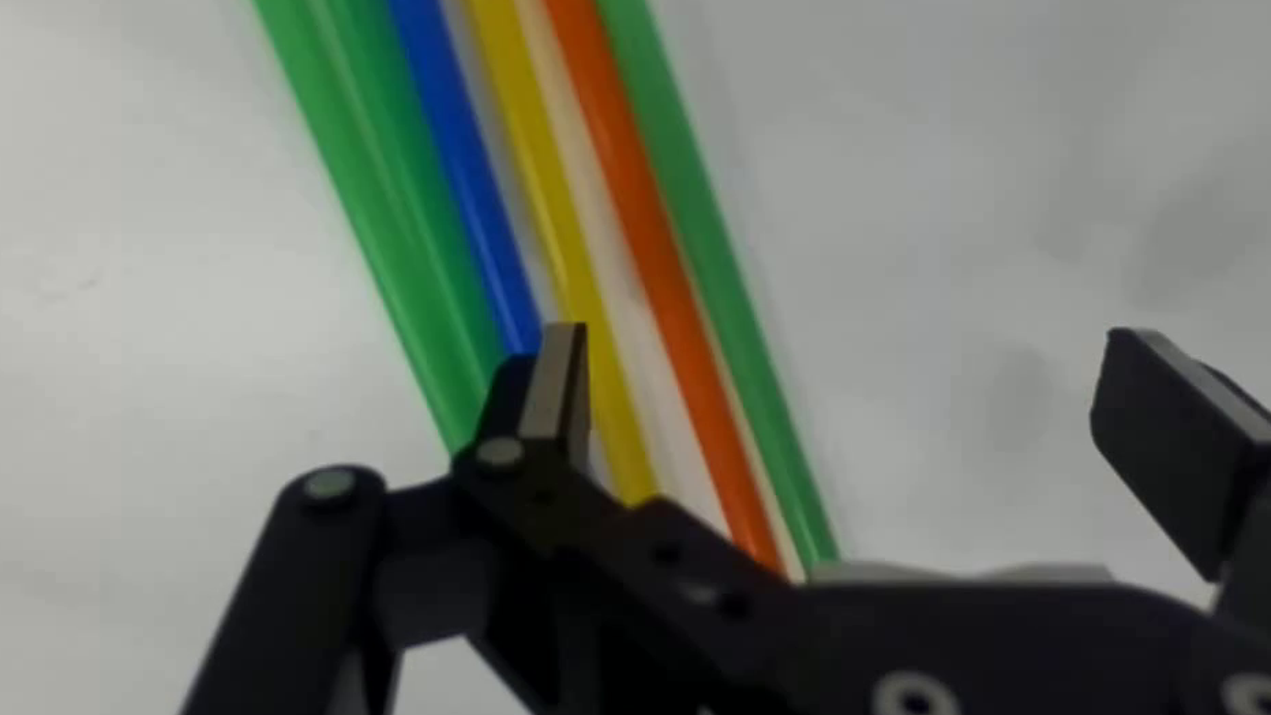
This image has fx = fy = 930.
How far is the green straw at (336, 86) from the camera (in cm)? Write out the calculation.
Real size ≈ 1.8 cm
Edges: (299, 103), (400, 59)
Size in pixels = √((400 - 299)² + (103 - 59)²) = 110 px
Depth = focal length × real size / size in pixels = 930 × 1.8 / 110 = 15.2 cm
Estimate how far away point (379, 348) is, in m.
0.174
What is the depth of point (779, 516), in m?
0.192
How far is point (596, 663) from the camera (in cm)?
9.3
